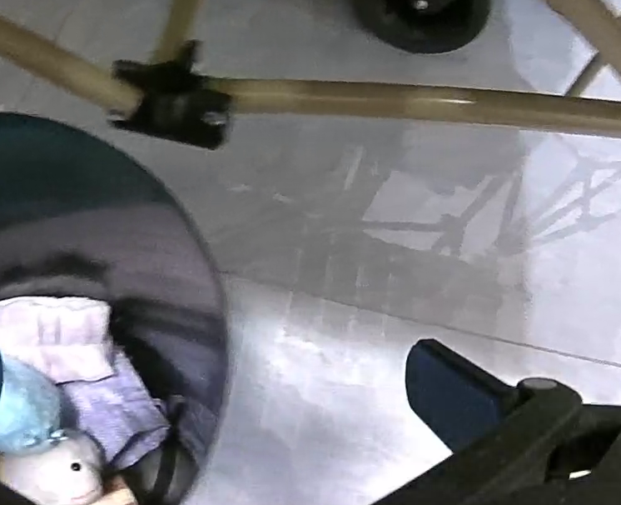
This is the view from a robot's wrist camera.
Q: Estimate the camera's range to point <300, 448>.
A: It's 496mm away.
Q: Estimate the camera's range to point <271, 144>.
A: It's 621mm away.
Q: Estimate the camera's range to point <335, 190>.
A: It's 615mm away.
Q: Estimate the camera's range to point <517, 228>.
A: It's 657mm away.
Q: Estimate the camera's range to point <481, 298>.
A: It's 605mm away.
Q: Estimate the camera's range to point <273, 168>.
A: It's 609mm away.
